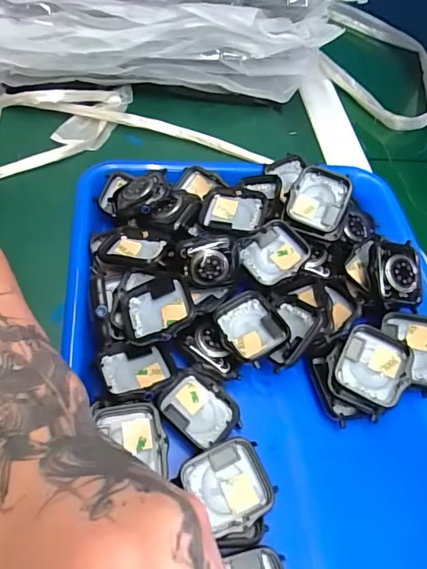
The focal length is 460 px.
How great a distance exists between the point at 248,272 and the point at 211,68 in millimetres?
217

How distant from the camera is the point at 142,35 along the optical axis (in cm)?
37.0

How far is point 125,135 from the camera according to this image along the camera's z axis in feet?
1.34

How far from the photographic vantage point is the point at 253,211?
31.4 cm

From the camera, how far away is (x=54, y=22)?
0.37 m

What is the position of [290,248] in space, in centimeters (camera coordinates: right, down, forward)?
(5.2, -2.7, 32.4)

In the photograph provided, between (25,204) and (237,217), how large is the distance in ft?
0.62

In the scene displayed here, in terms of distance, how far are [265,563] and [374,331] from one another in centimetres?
14.2

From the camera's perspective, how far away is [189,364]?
299 mm

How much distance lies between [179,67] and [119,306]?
0.24m

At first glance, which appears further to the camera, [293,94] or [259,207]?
[293,94]

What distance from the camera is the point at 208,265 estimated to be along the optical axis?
301 mm

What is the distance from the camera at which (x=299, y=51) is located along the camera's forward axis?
39.7cm

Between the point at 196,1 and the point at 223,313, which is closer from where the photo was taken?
the point at 223,313

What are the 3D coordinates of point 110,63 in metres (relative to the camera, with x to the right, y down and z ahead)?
(-0.093, -0.201, 0.387)

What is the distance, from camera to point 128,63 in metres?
0.39

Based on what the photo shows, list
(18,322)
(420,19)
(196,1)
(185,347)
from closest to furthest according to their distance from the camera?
(18,322) < (185,347) < (196,1) < (420,19)

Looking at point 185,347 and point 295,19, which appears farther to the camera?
point 295,19

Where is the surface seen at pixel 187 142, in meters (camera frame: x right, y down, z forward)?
(-0.025, -0.132, 0.413)

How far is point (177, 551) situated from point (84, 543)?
0.091 ft

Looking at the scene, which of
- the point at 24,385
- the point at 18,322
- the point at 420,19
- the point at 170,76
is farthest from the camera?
the point at 420,19

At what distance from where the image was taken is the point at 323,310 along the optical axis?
0.975 feet
